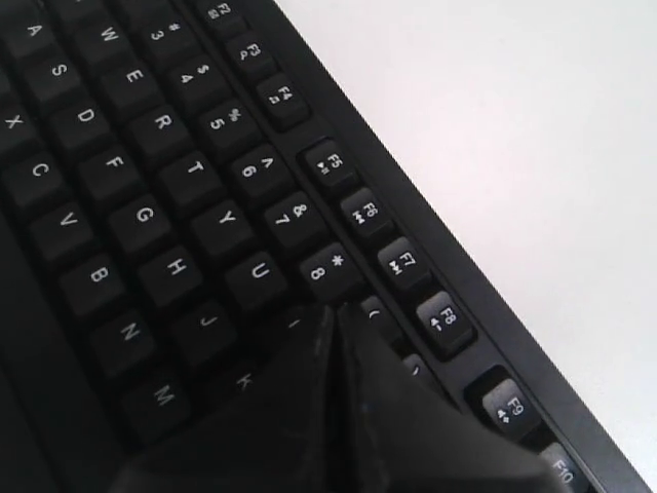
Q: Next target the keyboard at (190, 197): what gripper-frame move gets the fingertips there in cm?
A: 4.2 cm left, then 2.9 cm up, then 4.3 cm forward
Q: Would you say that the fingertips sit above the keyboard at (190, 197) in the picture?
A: no
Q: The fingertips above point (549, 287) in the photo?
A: no
